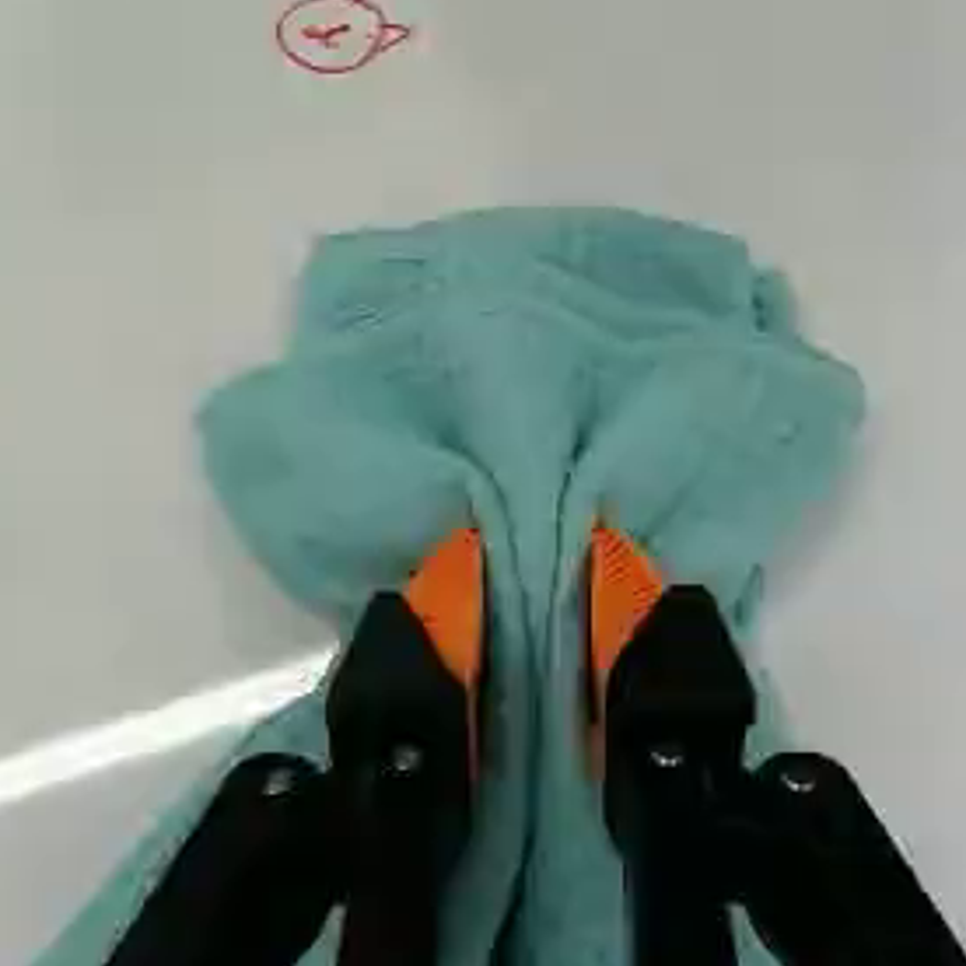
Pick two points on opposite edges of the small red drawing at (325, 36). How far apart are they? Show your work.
Real span ≈ 4.1 cm
Opposite edges: (288, 60), (377, 4)
Apparent span = sqrt((377 - 288)^2 + (60 - 4)^2) = 105 px
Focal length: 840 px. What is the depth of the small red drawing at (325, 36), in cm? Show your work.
Distance = focal length * real span / apparent span = 840 * 4.1 / 105 = 32.8 cm
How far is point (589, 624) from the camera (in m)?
0.17
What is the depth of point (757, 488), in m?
0.22
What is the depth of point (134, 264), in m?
0.26
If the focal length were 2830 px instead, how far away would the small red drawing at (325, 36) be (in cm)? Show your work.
Distance = focal length * real span / apparent span = 2830 * 4.1 / 105 = 110.5 cm
